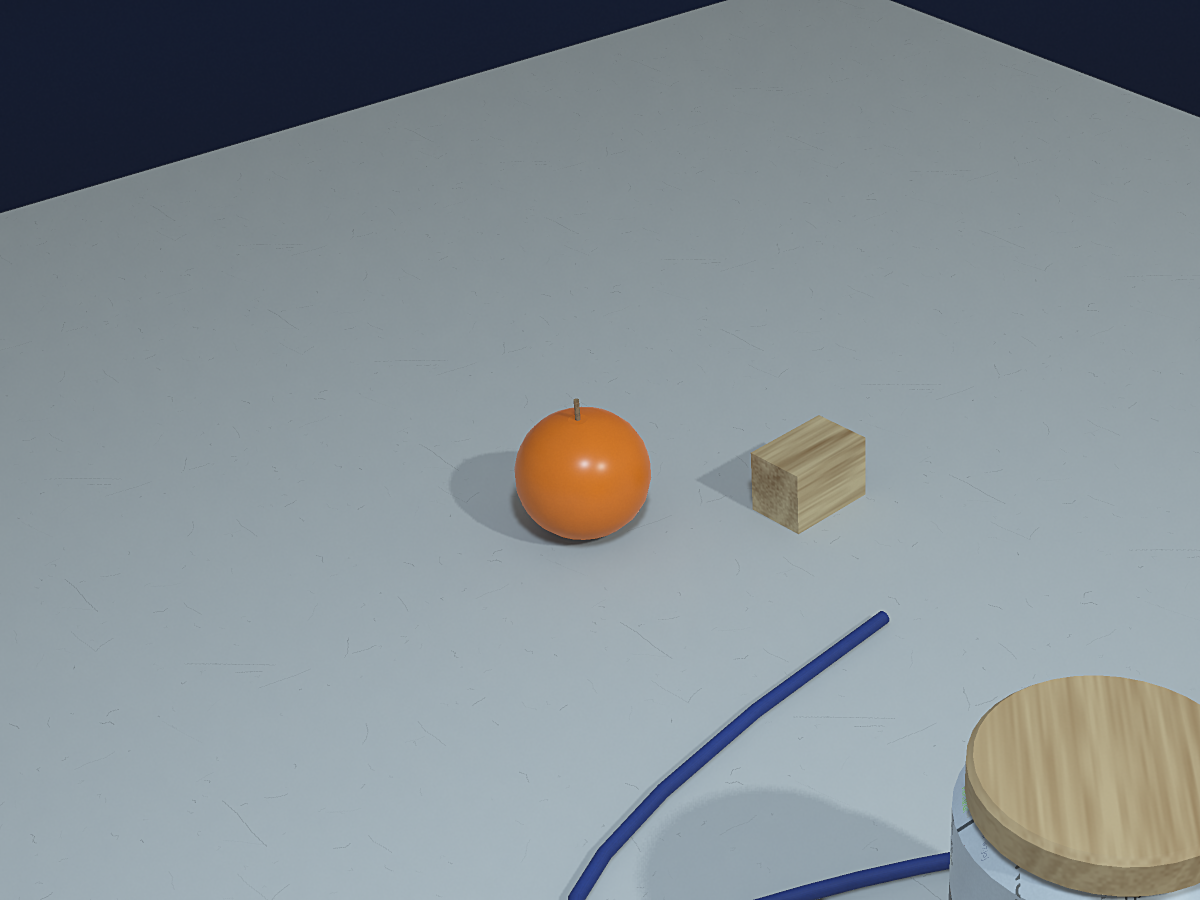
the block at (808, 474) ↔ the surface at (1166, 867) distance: 14.1 in
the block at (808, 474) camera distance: 33.9 in
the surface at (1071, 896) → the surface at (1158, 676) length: 10.2 in
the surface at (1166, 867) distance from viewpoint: 20.5 in
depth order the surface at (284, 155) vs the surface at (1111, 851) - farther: the surface at (284, 155)
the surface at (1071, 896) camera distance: 20.9 in
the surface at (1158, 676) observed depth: 30.3 in
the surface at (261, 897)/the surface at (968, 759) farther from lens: the surface at (261, 897)
